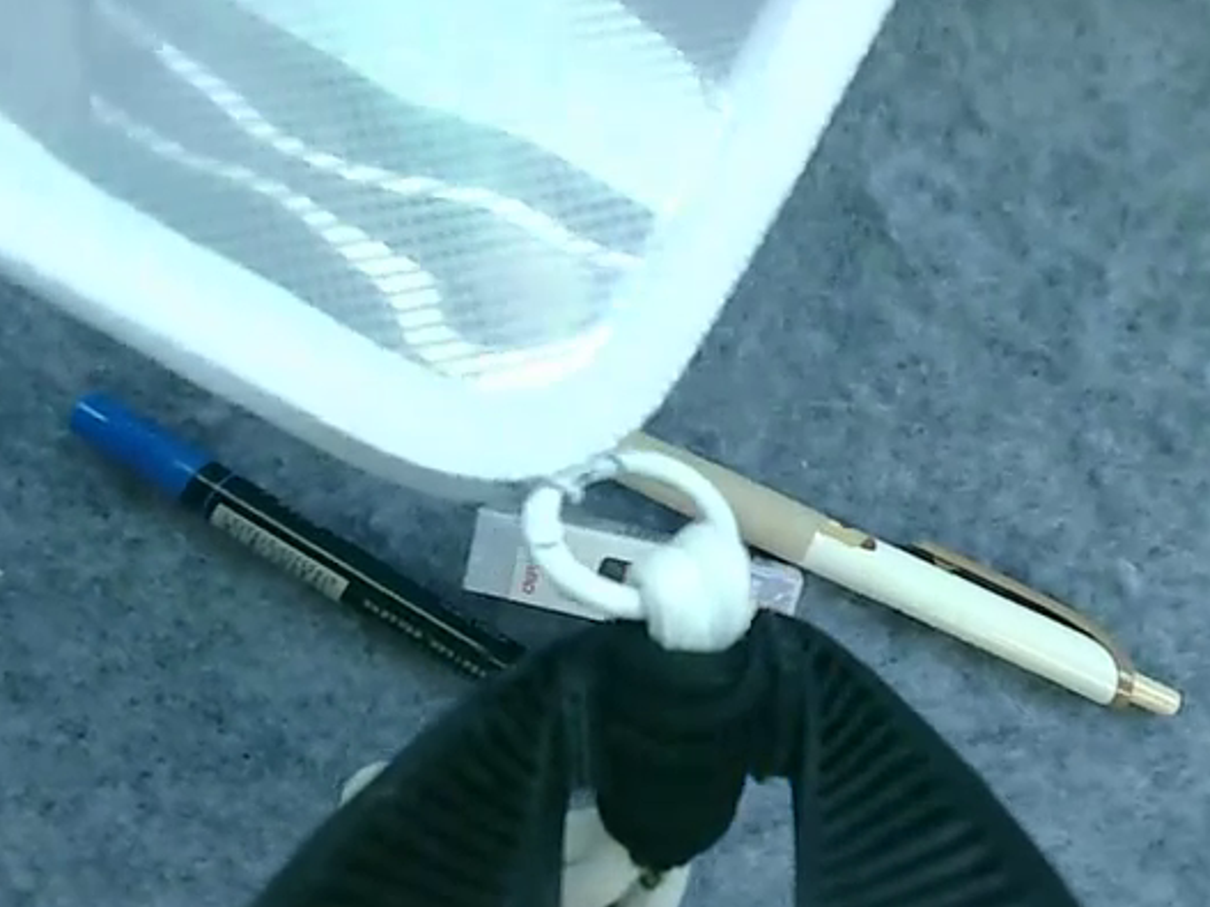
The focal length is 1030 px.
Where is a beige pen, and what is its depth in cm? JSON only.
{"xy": [947, 591], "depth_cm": 19.1}
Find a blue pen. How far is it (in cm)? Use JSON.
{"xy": [205, 487], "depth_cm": 19.0}
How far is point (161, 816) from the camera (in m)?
0.211
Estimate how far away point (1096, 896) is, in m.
0.208
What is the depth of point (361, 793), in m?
0.093
